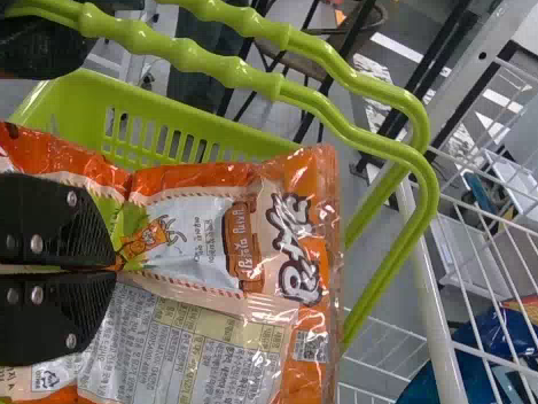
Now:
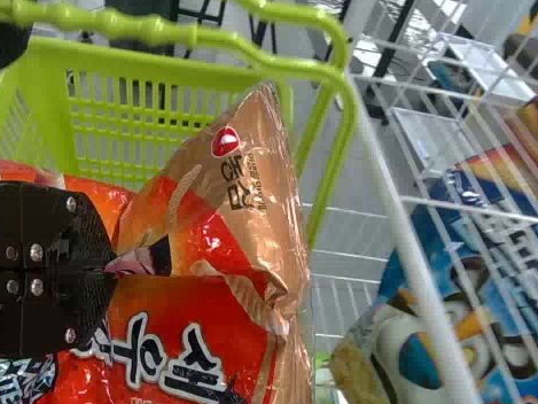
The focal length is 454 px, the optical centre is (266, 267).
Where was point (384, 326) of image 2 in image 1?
out of view
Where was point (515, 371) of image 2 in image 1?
out of view
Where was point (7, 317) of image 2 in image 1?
on the gripper
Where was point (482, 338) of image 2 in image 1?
out of view
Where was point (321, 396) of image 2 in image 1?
out of view
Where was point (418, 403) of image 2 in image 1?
out of view
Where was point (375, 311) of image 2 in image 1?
out of view
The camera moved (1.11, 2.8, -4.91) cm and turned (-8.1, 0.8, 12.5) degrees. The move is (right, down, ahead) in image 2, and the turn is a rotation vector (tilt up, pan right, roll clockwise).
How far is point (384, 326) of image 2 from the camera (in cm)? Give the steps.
Same point in image 1: out of view, so can't triangulate
Estimated depth ≈ 44.3 cm
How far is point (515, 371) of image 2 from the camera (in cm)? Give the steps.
Same point in image 1: out of view, so can't triangulate
Estimated depth ≈ 33.6 cm
